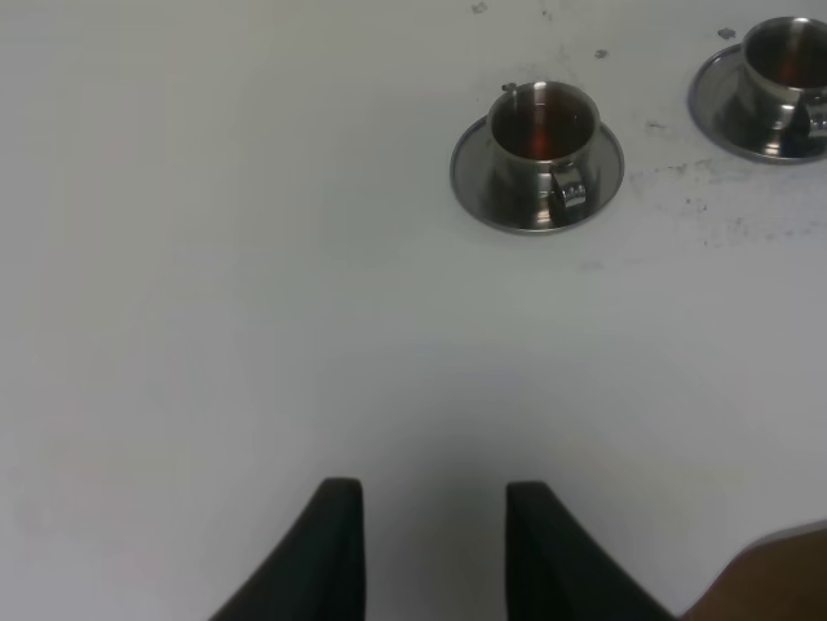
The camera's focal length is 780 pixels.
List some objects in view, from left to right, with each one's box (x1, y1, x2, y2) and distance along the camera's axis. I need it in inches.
- metal saucer: [451, 118, 624, 234]; 17.9 in
- metal cup: [487, 82, 601, 228]; 17.4 in
- brown object: [492, 96, 594, 160]; 17.1 in
- brown object: [682, 529, 827, 621]; 12.9 in
- metal saucer: [689, 45, 827, 164]; 17.9 in
- metal cup: [738, 18, 827, 138]; 17.5 in

